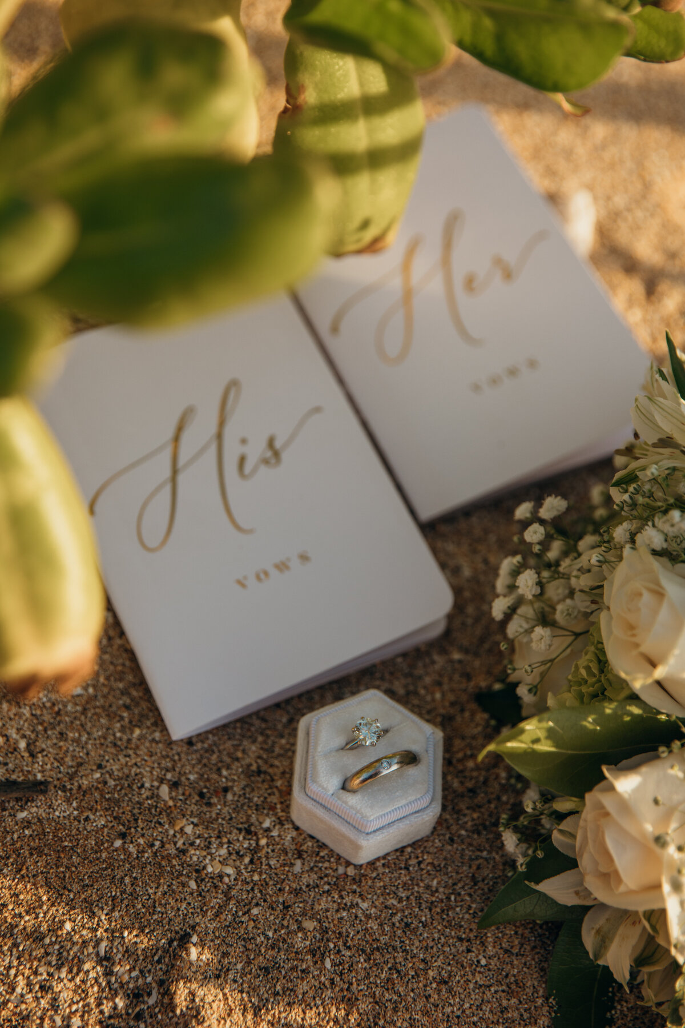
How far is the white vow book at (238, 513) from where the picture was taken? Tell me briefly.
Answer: The white vow book at (238, 513) lies at roughly 28.7 centimetres from the camera.
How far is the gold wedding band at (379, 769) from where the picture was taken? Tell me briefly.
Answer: The gold wedding band at (379, 769) lies at roughly 23.7 centimetres from the camera.
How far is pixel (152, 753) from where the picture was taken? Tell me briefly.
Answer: Pixel (152, 753) lies at roughly 26.5 centimetres from the camera.
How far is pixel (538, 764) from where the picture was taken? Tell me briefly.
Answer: Pixel (538, 764) lies at roughly 20.7 centimetres from the camera.
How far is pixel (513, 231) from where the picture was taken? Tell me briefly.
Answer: Pixel (513, 231) lies at roughly 33.2 centimetres from the camera.
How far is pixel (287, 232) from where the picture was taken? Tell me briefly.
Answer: Pixel (287, 232) lies at roughly 12.5 centimetres from the camera.
